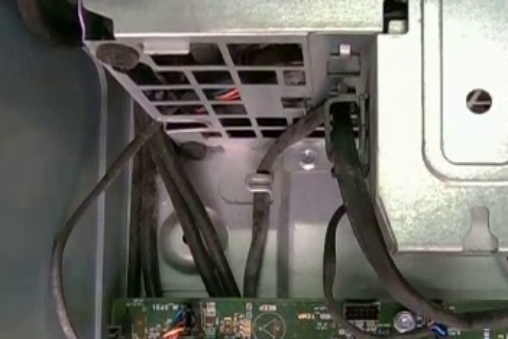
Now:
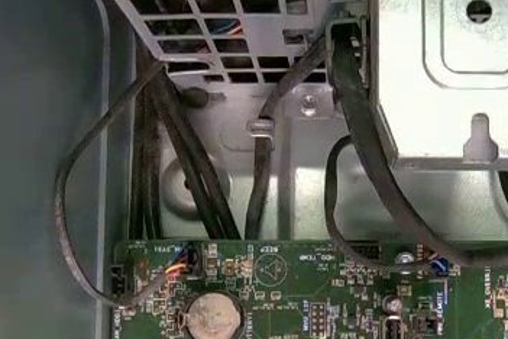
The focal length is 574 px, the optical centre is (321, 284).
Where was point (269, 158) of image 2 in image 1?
[268, 212]
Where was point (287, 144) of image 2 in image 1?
[285, 197]
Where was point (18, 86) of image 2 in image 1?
[14, 164]
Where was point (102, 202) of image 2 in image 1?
[99, 261]
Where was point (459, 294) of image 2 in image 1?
out of view
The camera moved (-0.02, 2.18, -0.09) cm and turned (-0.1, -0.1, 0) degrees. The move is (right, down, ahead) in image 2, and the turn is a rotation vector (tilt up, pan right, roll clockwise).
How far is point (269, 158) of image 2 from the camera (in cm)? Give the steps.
Match in image 1: (268, 212)
Lens distortion: small
Without the rotation = (268, 212) rotated by (0.1, 0.1, 0) degrees = (269, 211)
Parallax in y = 211 - 158 = 53 px
Pixels from centre = 211 - 284 = -73 px
Depth = (focal length × move down - pixels from centre × move ahead) / parallax = (574 × 2.18 - (-73) × (-0.09)) / 53 = (1251.32 - 6.57) / 53 = 1244.75 / 53 = 23.5 cm
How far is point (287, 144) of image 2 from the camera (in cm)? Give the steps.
Match in image 1: (285, 197)
Lens distortion: small
Without the rotation = (285, 197) rotated by (0.1, 0.1, 0) degrees = (286, 196)
Parallax in y = 196 - 144 = 52 px
Pixels from centre = 196 - 284 = -88 px
Depth = (focal length × move down - pixels from centre × move ahead) / parallax = (574 × 2.18 - (-88) × (-0.09)) / 52 = (1251.32 - 7.92) / 52 = 1243.4 / 52 = 23.9 cm
